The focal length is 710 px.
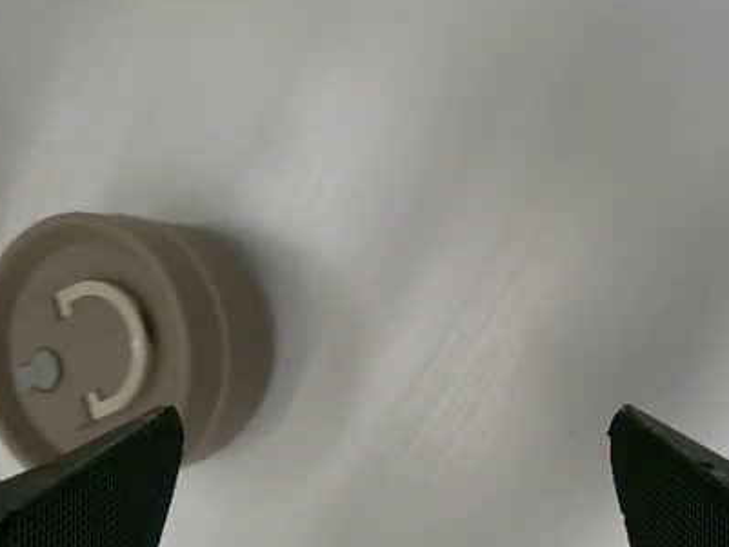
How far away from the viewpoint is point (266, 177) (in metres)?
0.326

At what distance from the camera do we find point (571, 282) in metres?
0.268

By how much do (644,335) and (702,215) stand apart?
4.8cm

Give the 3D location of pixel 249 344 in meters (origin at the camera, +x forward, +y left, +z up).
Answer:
(0.305, 0.048, -0.030)

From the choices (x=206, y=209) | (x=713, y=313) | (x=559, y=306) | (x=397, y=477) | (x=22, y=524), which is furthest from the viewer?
(x=206, y=209)

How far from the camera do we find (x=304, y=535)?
317 millimetres

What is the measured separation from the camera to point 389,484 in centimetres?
29.9

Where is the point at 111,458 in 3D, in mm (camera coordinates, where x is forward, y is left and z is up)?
(114, 40, -30)

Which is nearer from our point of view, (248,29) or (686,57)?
(686,57)

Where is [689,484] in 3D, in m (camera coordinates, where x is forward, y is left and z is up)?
(0.104, -0.050, -0.032)

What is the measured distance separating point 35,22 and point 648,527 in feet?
1.268

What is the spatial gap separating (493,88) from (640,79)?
0.055 meters

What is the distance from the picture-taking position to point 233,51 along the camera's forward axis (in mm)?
334

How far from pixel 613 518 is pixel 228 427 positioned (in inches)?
6.27

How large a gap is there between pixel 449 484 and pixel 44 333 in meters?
0.179

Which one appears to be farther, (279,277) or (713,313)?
(279,277)

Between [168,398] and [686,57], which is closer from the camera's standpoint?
[686,57]

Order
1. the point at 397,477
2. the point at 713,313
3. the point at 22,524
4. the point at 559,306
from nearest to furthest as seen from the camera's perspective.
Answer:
the point at 22,524
the point at 713,313
the point at 559,306
the point at 397,477

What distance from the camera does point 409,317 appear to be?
29.6 cm

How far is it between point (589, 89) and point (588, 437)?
0.430ft

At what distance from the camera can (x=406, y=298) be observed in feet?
0.974

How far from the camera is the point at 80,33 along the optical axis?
37.3 cm

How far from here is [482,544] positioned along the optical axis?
0.282 metres
